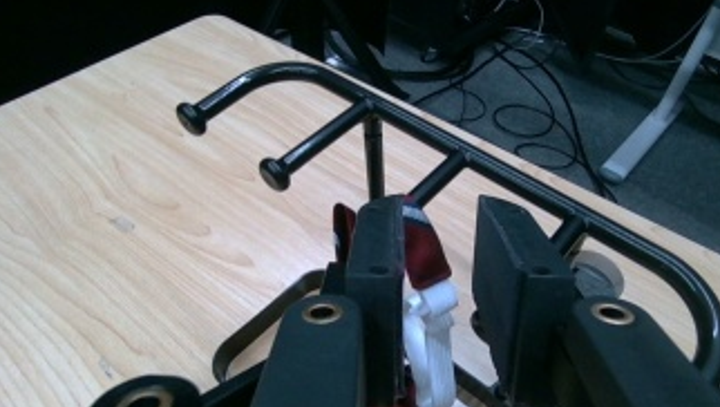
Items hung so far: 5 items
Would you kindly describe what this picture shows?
A black two-jaw gripper is beside a dark red and white fabric item at a black metal rack on a light wooden table, with cables on the floor behind.

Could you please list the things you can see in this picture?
Gripper, black metal rack, red and white fabric item, wooden table, cables

How far away from the viewer does point [213, 247] sit? Answer in a sentence.
Point [213, 247] sits 38.5 centimeters from the camera.

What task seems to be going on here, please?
Handling a fabric item at a rack

The point at [425, 249] further away than point [124, 345]? (Y/N)
N

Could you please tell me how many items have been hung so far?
5 items

